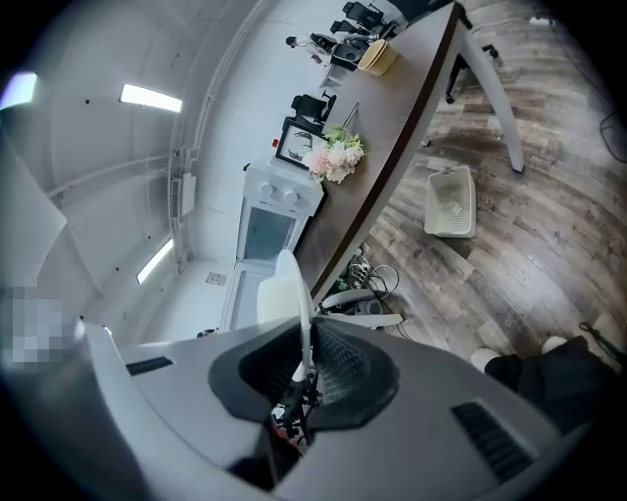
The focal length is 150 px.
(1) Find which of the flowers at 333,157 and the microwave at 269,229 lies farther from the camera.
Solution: Probably the microwave.
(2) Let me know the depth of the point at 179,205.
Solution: About 2701 mm from the camera.
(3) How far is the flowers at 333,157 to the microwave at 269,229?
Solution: The distance is about 384 mm.
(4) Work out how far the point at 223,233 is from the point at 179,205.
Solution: About 1447 mm.
